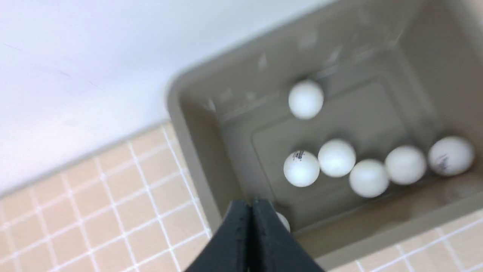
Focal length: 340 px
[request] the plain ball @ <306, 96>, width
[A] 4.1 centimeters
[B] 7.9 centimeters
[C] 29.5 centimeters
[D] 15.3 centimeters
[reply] A
